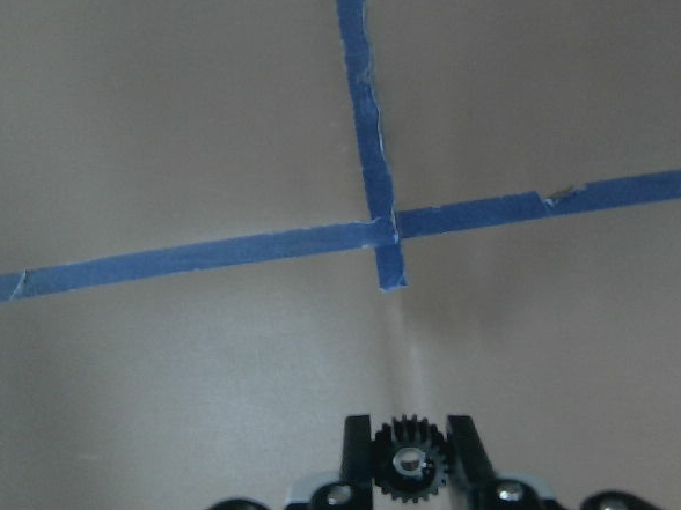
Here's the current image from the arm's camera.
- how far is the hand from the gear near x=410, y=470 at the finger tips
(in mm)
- That's about 17mm.
